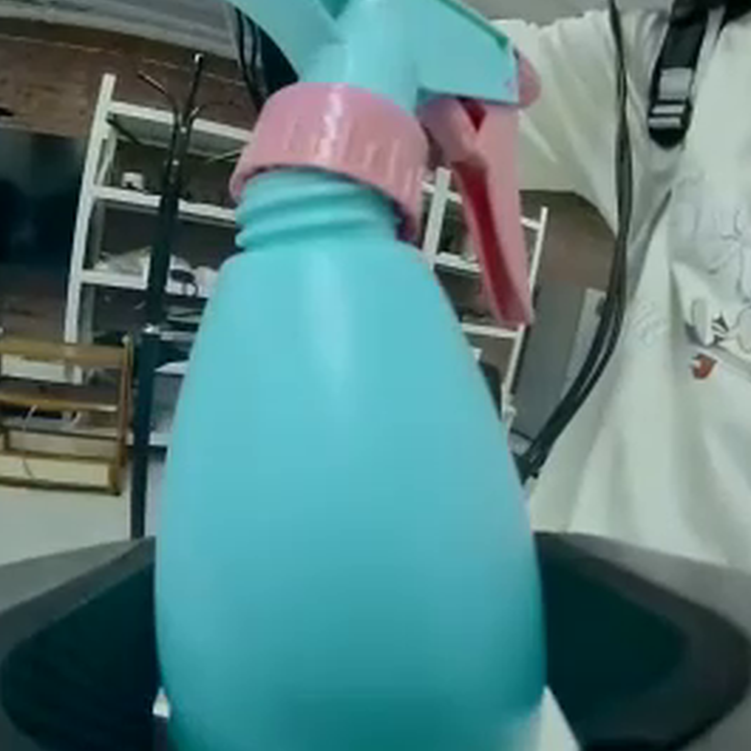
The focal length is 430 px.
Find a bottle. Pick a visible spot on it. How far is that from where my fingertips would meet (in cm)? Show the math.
Where the fingertips would meet: at (373, 528), depth ≈ 11.0 cm
Bottle: at (344, 585), depth ≈ 5.0 cm
Forward = object depth - fingertip depth = 5.0 - 11.0 = -6.0 cm
Right of the fingertips ≈ -0.8 cm
Down from the fingertips ≈ -2.1 cm
Distance = sqrt(forward^2 + right^2 + down^2) = sqrt((-6.0)^2 + (-0.8)^2 + (-2.1)^2) = 6.4 cm
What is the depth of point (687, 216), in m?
0.222
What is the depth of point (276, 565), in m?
0.051
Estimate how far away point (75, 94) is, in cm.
218.2
